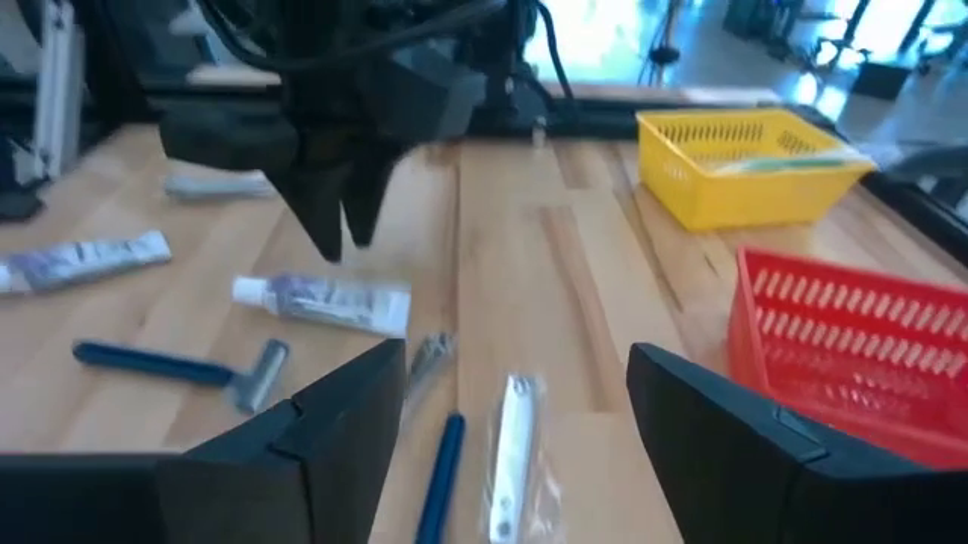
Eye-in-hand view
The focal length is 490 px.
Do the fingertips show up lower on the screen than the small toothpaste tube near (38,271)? yes
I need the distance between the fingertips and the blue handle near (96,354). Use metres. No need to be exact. 0.26
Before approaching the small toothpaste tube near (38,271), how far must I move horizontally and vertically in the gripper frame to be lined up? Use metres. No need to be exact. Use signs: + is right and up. (-0.27, -0.04)
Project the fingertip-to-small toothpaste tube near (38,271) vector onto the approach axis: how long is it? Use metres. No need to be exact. 0.18
